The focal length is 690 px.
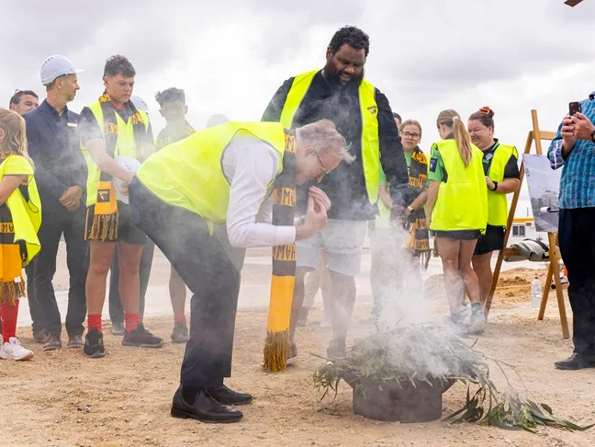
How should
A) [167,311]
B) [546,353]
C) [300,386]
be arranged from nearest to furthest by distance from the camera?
[300,386] → [546,353] → [167,311]

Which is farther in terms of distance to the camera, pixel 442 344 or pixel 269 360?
pixel 269 360

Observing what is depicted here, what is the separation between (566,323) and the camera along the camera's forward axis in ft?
21.3

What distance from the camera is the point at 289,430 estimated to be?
349cm

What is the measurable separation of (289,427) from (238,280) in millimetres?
831

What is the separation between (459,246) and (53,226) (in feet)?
12.3

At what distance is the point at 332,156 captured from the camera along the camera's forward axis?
366 centimetres

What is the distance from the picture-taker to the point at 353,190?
5041mm

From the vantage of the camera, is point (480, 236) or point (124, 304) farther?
point (480, 236)

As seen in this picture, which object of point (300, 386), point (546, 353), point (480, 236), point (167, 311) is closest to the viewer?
point (300, 386)

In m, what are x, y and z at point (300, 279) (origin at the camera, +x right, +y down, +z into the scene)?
(0.02, 0.42, 5.30)

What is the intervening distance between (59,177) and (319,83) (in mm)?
2490

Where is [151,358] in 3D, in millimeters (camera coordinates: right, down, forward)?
(-1134, 1048, 5388)

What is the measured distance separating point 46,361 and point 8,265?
0.80 meters

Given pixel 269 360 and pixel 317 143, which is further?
pixel 269 360

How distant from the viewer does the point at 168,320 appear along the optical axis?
25.1 feet

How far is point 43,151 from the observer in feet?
19.5

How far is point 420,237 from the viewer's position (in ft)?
25.1

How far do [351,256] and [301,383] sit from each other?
1103 mm

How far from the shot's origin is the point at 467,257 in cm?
667

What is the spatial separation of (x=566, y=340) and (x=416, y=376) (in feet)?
11.4

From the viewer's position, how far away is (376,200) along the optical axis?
518 cm

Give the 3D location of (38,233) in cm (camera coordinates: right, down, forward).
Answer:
(-223, 8, 592)
